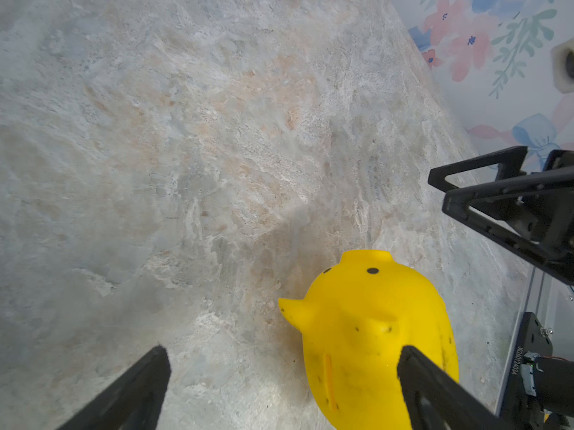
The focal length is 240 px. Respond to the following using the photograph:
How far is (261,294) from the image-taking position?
198mm

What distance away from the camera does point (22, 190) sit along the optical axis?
0.477 feet

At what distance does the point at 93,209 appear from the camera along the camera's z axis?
0.160 metres

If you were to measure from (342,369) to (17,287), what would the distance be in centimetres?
18.8

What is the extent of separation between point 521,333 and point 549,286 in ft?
0.597

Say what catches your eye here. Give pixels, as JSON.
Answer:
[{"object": "pig", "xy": [371, 335]}]

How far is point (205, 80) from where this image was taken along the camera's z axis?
0.738 feet

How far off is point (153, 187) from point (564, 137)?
0.637 metres

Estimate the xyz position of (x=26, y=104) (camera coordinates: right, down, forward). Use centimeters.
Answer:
(-17.1, -6.8, 15.8)

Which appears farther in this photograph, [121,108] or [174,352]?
[121,108]

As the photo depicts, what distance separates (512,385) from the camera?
0.325 m

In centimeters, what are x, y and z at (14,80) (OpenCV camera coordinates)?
(-17.9, -8.3, 15.8)

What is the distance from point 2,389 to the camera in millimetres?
121

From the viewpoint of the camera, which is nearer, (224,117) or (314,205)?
(224,117)

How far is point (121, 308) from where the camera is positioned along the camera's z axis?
0.153m

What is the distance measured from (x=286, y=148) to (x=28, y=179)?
0.194 m

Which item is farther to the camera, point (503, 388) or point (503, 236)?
point (503, 388)

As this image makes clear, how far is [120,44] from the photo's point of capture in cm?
19.6
